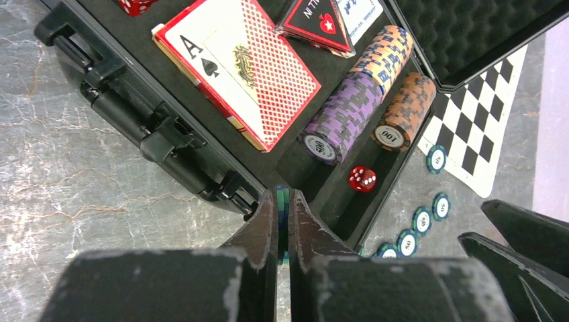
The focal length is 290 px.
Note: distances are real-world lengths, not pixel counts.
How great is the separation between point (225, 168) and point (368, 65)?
13.9 centimetres

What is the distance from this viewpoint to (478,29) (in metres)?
0.297

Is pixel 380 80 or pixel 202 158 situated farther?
pixel 380 80

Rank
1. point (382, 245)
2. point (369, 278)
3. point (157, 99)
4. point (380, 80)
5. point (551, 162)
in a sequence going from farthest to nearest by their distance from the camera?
point (551, 162) > point (382, 245) > point (380, 80) > point (157, 99) > point (369, 278)

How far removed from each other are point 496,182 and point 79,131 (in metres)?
0.574

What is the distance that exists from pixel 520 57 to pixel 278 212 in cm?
61.4

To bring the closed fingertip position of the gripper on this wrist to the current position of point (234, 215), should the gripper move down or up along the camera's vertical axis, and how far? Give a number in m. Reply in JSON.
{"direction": "down", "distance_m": 0.028}

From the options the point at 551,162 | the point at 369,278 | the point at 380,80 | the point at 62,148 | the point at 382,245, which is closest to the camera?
the point at 369,278

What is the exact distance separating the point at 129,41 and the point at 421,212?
366mm

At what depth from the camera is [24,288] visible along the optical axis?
0.591 feet

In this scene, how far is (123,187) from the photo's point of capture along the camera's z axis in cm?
20.6

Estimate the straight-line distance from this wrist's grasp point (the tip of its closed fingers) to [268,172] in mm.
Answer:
46

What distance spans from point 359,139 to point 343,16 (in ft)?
0.316

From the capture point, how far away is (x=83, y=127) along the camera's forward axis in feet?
0.633

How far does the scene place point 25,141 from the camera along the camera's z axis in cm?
17.8

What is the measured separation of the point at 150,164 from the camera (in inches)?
8.46

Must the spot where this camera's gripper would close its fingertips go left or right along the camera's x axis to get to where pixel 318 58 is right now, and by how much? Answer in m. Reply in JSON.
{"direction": "right", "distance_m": 0.024}

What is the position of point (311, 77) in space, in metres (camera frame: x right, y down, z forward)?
(0.015, -0.059, 0.202)

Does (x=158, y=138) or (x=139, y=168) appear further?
(x=139, y=168)

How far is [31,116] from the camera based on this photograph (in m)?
0.179

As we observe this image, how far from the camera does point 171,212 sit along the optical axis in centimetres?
22.3

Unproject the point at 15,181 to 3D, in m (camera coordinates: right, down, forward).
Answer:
(-0.168, 0.012, 0.176)

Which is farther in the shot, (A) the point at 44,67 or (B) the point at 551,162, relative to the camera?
(B) the point at 551,162

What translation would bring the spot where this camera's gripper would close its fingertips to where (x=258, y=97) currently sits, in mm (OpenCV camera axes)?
(-17, -58, 30)

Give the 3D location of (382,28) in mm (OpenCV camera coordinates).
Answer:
(84, -119, 258)

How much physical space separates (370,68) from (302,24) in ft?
0.231

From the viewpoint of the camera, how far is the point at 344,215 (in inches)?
10.15
